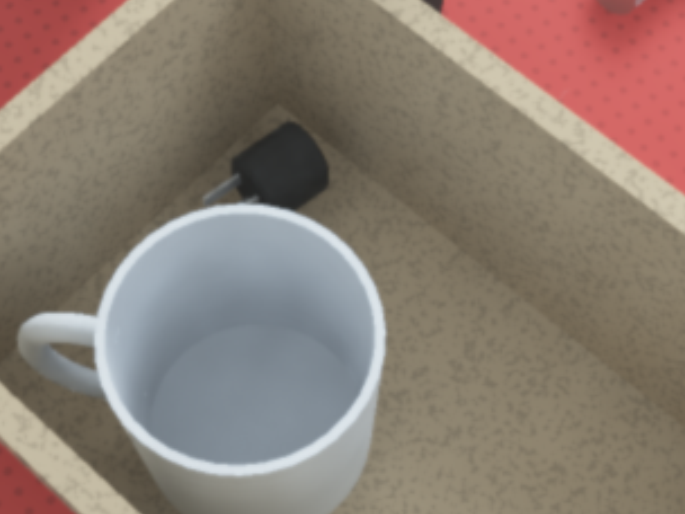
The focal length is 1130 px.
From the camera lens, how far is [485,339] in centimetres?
46.8

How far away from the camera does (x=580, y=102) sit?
1.708 feet

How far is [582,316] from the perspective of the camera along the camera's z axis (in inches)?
17.67

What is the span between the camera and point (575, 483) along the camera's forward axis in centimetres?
44.3

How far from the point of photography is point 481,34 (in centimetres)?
53.5

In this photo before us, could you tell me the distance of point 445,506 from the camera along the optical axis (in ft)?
1.437

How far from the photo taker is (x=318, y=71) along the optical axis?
0.462 m
